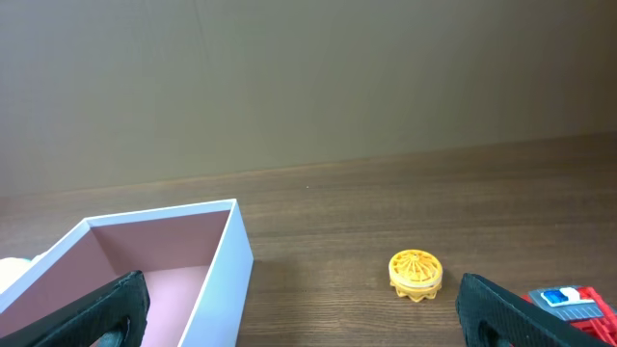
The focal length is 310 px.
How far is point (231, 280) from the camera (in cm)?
30.3
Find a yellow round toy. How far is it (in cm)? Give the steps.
Pixel: (416, 271)
Edge pixels: (389, 276), (442, 276)
Span in pixels = 442 - 389 = 53 px
Physical span: about 4.9 cm
Depth = focal length * physical span / span in pixels = 310 * 4.9 / 53 = 28.7 cm
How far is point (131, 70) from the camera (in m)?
0.583
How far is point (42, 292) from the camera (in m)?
0.296
